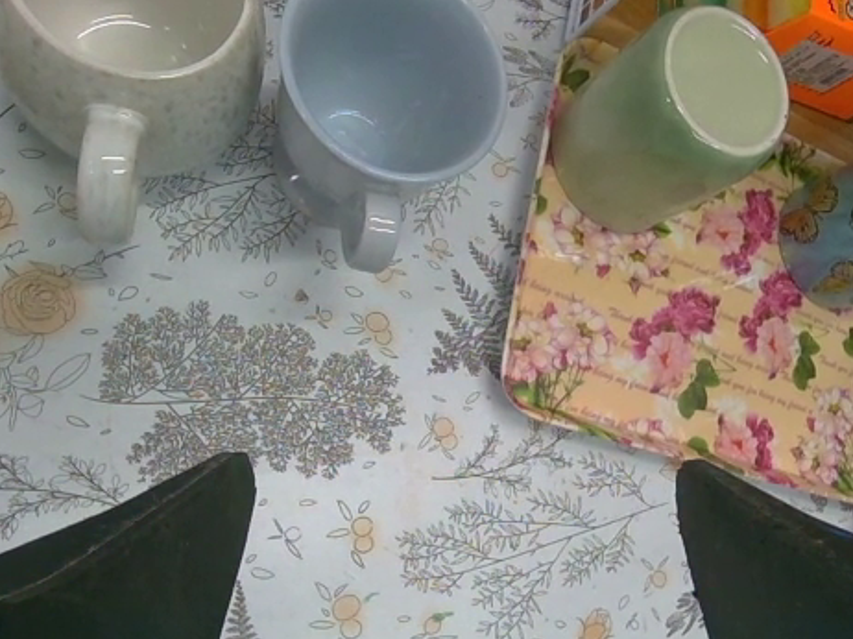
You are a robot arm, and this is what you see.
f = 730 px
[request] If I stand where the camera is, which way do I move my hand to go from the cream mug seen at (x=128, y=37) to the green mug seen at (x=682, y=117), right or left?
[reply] right
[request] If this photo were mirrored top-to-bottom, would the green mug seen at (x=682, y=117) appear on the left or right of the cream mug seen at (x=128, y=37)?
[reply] right
